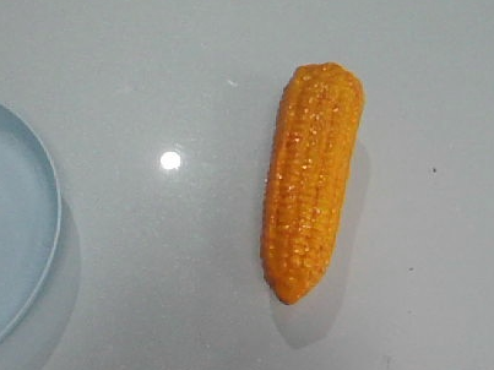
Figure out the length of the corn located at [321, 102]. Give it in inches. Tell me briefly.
Taking its longest dimension, the corn located at [321, 102] measures about 5.3in.
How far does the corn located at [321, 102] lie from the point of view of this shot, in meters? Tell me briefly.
Measured from the camera, the corn located at [321, 102] is 0.322m away.
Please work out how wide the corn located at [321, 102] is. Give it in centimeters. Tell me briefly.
The corn located at [321, 102] is approximately 4.1cm in width.
